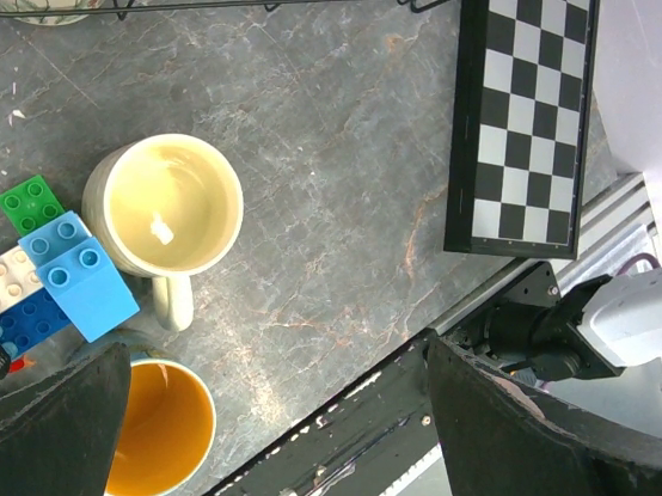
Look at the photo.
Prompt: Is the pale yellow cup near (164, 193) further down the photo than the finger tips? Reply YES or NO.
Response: NO

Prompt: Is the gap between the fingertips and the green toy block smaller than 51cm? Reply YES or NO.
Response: YES

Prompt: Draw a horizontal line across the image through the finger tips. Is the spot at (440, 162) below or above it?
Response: above

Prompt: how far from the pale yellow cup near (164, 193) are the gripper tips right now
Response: 28.4cm

